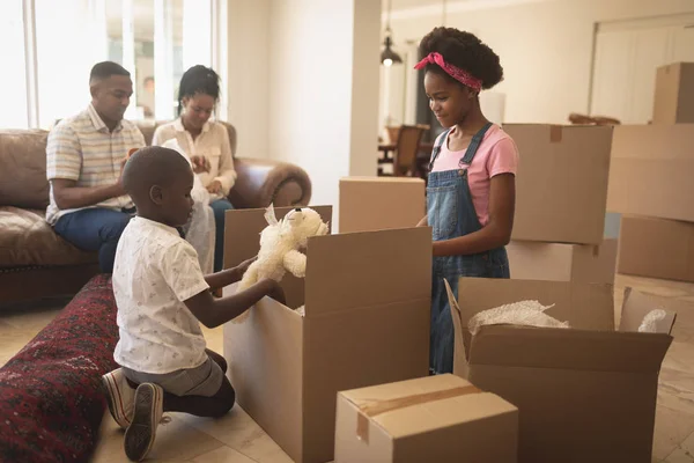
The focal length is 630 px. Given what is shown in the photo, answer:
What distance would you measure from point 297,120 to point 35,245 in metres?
2.25

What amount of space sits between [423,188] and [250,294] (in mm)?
921

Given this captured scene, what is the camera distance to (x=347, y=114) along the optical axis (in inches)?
159

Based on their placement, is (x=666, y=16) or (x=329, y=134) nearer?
(x=329, y=134)

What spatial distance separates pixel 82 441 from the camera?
150 cm

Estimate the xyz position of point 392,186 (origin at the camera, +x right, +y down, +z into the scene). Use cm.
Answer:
(16, -16, 221)

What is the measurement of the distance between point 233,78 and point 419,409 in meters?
3.78

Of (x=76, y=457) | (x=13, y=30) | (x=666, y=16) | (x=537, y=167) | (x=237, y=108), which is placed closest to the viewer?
(x=76, y=457)

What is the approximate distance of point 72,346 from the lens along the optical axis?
5.74ft

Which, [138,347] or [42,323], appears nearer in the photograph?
[138,347]

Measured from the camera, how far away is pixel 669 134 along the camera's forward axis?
3.54m

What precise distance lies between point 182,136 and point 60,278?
2.77 ft

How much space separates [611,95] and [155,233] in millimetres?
6780

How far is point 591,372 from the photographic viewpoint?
126 cm

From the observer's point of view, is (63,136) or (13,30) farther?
(13,30)

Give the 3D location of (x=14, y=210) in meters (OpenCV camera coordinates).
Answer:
(-1.50, -0.10, 2.86)

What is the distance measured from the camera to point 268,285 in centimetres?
156

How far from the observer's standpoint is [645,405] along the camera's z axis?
128cm

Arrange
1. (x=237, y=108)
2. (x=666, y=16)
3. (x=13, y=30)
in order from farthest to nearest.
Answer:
(x=666, y=16) → (x=237, y=108) → (x=13, y=30)

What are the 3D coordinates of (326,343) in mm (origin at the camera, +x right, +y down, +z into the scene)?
(-46, 255, 1449)

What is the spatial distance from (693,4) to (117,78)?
612 centimetres

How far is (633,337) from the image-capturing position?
1.21 m

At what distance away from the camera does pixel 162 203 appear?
1505 millimetres
